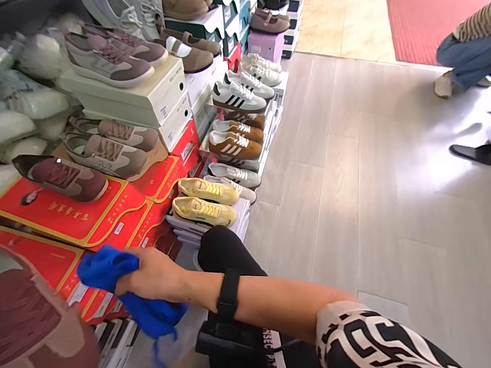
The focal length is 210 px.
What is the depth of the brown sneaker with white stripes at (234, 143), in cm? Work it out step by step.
Opposite edges: (208, 139), (261, 151)
True size across the line of sight: about 22.6 cm
Apparent size = sqrt((261 - 208)^2 + (151 - 139)^2) = 54 px
Distance from the camera = focal length * true size / apparent size = 210 * 22.6 / 54 = 87.9 cm
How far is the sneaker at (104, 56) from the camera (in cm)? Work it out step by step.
Opposite edges: (65, 44), (153, 73)
True size across the line of sight: about 24.9 cm
Apparent size = sqrt((153 - 65)^2 + (73 - 44)^2) = 93 px
Distance from the camera = focal length * true size / apparent size = 210 * 24.9 / 93 = 56.2 cm
